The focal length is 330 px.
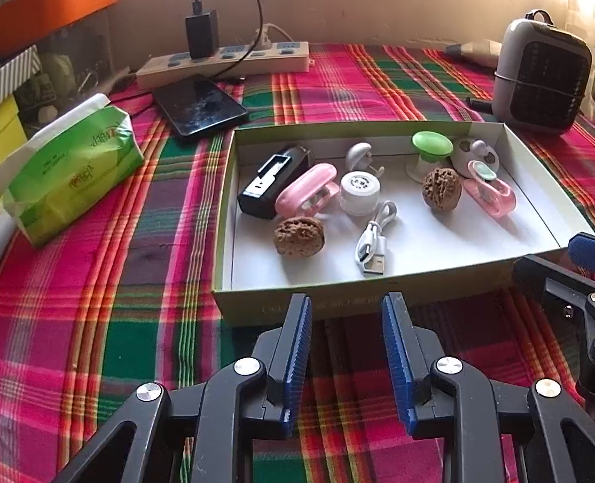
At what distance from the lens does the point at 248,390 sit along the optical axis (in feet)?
0.247

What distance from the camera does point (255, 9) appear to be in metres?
0.469

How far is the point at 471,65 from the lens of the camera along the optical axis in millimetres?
447

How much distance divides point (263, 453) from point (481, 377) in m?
0.112

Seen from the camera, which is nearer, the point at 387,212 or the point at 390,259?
the point at 390,259

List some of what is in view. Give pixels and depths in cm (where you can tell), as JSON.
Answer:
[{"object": "white cap", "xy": [360, 193], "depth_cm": 21.1}, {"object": "grey heater", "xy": [541, 76], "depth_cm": 24.5}, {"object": "phone", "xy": [200, 113], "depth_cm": 31.8}, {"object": "white USB cable", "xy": [373, 244]}, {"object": "shallow green-rimmed box", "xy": [226, 198]}, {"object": "green mushroom-shaped knob", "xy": [432, 148], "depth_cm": 22.4}]

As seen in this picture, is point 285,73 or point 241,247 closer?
point 241,247

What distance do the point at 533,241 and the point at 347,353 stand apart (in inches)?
6.40

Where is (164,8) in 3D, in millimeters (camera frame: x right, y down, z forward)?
(-256, -401, 444)

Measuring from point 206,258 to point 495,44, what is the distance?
0.546 metres

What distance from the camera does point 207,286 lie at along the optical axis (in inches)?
7.62

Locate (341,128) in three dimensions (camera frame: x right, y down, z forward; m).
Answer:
(0.033, -0.088, 0.246)

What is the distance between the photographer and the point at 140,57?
0.501 meters

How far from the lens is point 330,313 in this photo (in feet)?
0.552

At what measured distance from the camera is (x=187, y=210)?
23.8cm

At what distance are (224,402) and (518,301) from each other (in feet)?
0.607

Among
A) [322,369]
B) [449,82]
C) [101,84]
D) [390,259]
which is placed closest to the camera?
[322,369]

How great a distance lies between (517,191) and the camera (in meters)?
0.233
